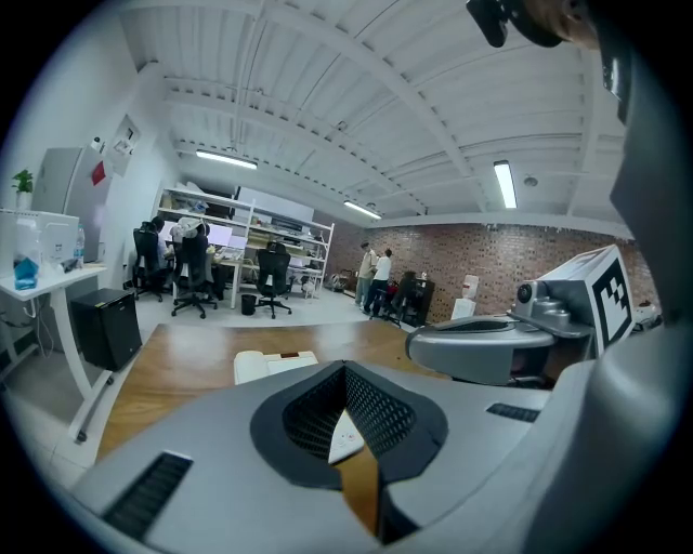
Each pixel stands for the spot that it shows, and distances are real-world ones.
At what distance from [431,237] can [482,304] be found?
181.6cm

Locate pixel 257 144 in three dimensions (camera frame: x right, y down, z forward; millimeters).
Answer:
(-1634, -2405, 2322)

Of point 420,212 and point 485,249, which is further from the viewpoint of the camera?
point 420,212

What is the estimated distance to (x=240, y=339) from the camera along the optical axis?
411 mm

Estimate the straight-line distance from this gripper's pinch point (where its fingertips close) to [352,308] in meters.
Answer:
3.761

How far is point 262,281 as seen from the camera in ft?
7.388

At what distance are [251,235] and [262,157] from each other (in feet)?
5.538

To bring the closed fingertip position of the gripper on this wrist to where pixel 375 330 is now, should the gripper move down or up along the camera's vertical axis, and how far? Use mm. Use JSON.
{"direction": "down", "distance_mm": 213}

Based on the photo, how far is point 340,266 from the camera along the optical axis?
19.897 ft

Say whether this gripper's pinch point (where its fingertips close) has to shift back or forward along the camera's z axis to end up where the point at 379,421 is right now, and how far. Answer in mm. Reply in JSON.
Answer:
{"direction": "back", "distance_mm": 39}

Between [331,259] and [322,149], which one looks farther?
[331,259]

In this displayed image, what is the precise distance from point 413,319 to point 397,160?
3.086 m

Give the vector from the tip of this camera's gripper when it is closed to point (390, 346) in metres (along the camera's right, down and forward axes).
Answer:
(0.164, 0.227, 0.473)

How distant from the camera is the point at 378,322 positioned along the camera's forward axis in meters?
0.858

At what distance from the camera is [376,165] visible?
253.7 cm

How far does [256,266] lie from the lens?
3.045 m

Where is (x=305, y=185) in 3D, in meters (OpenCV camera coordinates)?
(-0.955, -2.140, 3.595)

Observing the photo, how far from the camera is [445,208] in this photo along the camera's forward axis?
3359 millimetres

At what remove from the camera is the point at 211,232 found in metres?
2.284

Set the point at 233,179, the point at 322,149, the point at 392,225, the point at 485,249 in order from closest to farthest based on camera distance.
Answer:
the point at 322,149
the point at 485,249
the point at 233,179
the point at 392,225

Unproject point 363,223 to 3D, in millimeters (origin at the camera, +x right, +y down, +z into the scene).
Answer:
(557, -1591, 4964)

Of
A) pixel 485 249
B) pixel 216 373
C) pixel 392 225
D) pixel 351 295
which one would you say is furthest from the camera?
pixel 351 295

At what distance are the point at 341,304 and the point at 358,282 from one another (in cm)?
69.1

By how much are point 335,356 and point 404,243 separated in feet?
13.224

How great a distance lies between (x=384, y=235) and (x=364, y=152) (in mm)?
2633

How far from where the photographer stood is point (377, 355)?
50.7cm

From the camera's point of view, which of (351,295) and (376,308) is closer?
(376,308)
